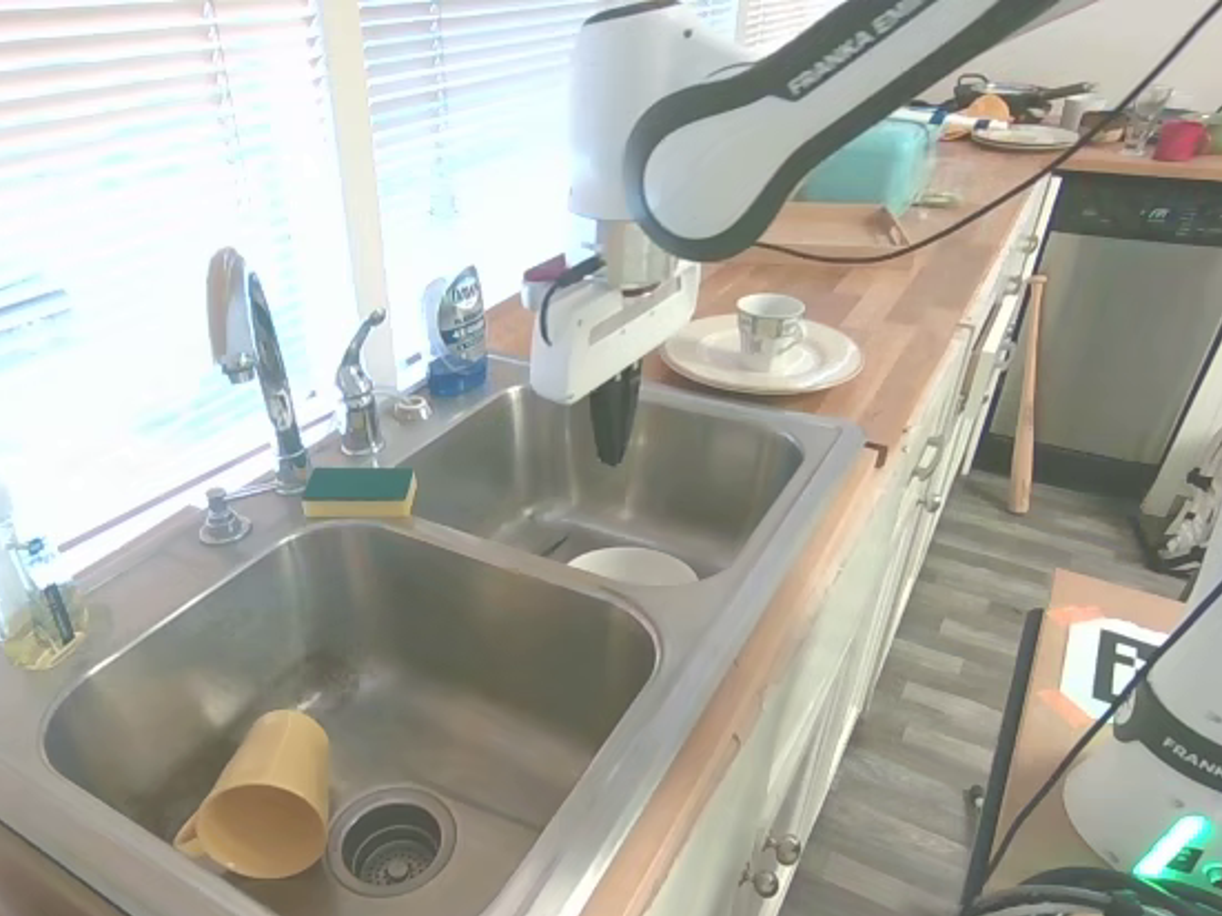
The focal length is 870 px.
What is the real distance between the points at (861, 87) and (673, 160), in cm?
10.3
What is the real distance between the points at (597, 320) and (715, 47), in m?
0.191
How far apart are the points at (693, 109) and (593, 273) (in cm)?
16.8
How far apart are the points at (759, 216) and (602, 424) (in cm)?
27.2
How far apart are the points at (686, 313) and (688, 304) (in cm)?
0.8
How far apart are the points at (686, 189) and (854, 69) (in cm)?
10.2
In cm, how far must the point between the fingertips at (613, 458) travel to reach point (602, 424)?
4.1
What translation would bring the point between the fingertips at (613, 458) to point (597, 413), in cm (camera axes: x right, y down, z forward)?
-1.7, -3.5, -3.5
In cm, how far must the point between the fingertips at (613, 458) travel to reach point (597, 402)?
6.4
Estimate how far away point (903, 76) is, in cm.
44.9
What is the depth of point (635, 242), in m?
0.630
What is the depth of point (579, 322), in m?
0.630
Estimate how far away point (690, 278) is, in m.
0.740
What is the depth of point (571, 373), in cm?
64.4
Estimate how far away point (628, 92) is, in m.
0.575
